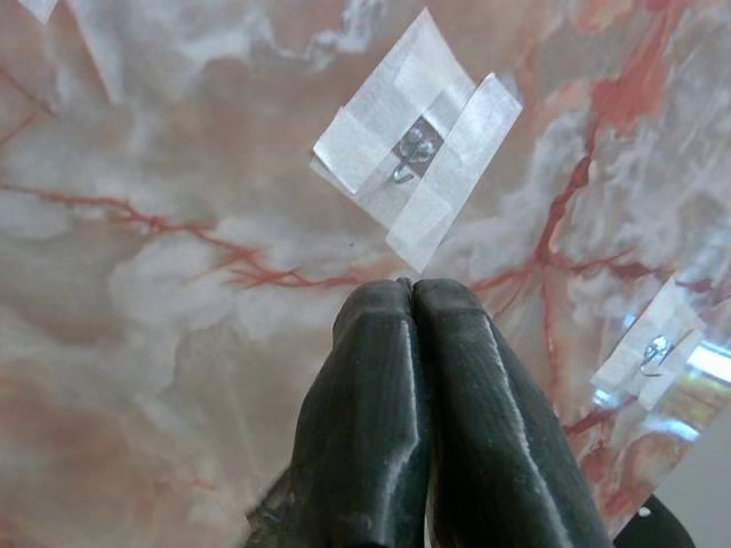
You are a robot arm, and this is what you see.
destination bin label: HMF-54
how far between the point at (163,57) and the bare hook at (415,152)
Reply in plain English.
Straight line: 12.5 cm.

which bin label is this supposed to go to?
it should go to the bin labelled HMF-54.

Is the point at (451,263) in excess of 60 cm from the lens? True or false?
False

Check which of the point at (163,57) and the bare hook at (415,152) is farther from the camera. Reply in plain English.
It would be the bare hook at (415,152).

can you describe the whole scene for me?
a dark two-fingered gripper points at a glossy marble-patterned surface with cream, brown and grey patches and red veins. small clear pieces with thin metal hooks are stuck on it with strips of whitish tape. light reflects off the surface on the right side.

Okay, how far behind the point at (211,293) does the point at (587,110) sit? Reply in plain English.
By about 4.9 cm.

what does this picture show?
a black gripper over a shiny marbled surface with red veins and a couple of taped-down hooks.

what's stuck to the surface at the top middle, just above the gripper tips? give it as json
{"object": "small clear hook held down with white tape"}

